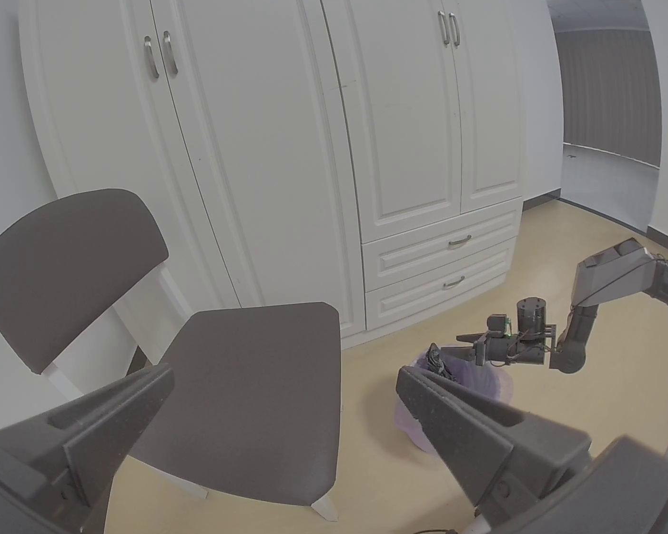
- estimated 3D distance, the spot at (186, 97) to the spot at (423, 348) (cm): 109.9
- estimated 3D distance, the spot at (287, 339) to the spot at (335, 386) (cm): 13.9
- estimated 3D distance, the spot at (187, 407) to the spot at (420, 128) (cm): 86.4
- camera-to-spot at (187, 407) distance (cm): 33.6
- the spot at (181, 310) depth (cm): 54.8
